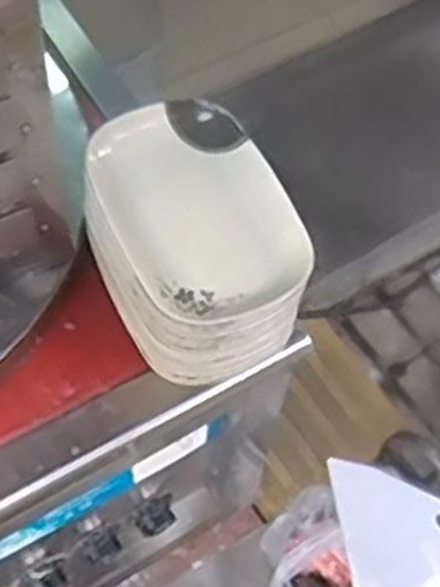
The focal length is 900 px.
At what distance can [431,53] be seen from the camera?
1.476 meters

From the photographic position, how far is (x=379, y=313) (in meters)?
1.436

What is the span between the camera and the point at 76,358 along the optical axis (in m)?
0.679

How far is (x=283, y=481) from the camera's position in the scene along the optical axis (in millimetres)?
1267

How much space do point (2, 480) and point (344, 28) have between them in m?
1.109

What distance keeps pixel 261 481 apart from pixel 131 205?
2.352 ft

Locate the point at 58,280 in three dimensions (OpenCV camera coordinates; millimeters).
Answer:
(-122, -10, 689)

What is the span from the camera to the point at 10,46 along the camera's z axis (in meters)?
0.503

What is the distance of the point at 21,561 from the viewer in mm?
836

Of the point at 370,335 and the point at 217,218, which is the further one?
the point at 370,335

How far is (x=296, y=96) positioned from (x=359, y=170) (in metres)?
0.164

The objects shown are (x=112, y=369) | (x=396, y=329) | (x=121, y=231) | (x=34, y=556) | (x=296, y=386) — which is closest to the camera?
(x=121, y=231)

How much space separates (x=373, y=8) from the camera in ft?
4.865

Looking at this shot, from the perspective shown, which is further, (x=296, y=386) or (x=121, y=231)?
(x=296, y=386)

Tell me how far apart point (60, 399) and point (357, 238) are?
3.117ft

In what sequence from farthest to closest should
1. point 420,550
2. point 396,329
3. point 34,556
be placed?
point 396,329, point 34,556, point 420,550

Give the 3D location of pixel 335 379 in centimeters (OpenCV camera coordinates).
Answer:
(16.9, 12.5, 131.1)

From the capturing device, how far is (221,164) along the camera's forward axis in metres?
0.662

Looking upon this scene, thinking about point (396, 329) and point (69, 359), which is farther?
point (396, 329)

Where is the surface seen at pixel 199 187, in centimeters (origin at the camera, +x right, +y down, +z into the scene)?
(-1.5, -7.7, 65.4)

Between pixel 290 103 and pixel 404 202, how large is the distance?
25.7 centimetres

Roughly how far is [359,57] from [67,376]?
98.0cm

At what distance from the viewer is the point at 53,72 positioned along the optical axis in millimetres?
765
